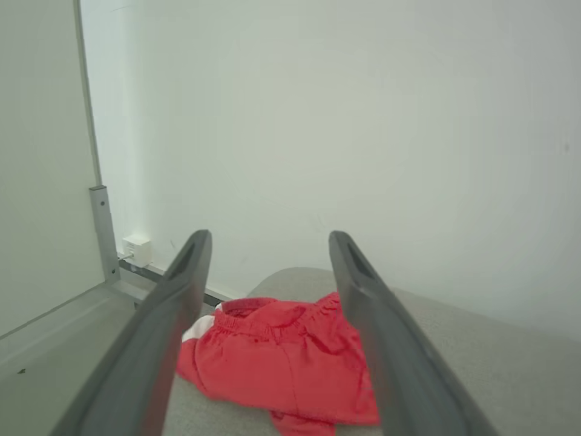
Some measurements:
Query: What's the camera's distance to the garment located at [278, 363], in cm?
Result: Close to 26.9 cm.
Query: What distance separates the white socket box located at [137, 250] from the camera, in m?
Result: Its depth is about 0.886 m.
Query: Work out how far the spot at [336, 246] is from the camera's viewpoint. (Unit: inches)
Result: It's about 4.1 in away.
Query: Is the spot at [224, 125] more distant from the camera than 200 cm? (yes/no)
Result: no
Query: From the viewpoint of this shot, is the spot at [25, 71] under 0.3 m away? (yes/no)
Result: no
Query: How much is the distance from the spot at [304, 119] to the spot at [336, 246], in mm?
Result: That's roughly 579 mm.
